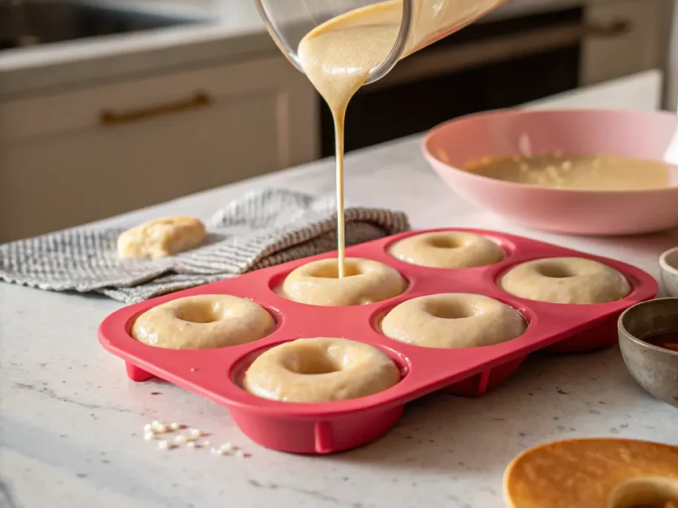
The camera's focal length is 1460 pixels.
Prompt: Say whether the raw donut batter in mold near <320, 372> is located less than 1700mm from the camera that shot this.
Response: yes

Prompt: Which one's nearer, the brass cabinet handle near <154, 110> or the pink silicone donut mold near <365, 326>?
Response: the pink silicone donut mold

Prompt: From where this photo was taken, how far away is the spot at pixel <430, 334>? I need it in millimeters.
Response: roughly 773mm

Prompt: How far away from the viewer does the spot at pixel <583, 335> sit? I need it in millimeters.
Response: roughly 811mm

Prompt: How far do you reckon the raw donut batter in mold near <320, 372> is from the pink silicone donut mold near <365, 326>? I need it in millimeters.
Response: roughly 40mm

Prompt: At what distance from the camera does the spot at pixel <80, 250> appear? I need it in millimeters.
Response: roughly 965mm

